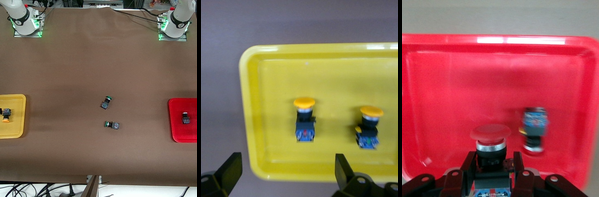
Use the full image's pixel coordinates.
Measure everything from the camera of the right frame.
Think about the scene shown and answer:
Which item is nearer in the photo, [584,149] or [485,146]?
[485,146]

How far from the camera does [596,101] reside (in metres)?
0.227

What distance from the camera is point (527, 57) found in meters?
0.246

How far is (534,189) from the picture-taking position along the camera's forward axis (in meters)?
0.103

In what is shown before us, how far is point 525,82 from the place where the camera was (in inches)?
10.10

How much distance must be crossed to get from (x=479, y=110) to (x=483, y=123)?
0.026 metres

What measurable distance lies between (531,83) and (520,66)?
0.033 m

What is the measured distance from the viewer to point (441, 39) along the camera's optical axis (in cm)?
22.2

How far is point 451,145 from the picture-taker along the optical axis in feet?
0.979

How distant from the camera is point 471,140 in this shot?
0.292 meters

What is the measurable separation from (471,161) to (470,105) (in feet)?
0.479

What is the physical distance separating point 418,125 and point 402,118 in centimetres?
3.1

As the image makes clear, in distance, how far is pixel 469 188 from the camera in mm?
130

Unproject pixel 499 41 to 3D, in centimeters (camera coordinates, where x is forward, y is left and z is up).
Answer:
(21.8, 0.1, 7.8)

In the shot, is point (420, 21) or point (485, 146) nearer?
point (485, 146)

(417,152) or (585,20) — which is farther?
(417,152)

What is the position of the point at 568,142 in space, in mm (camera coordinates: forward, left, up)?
(275, -120, -78)

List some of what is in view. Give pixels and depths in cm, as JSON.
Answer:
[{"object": "red-capped button", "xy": [490, 141], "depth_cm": 13.7}]
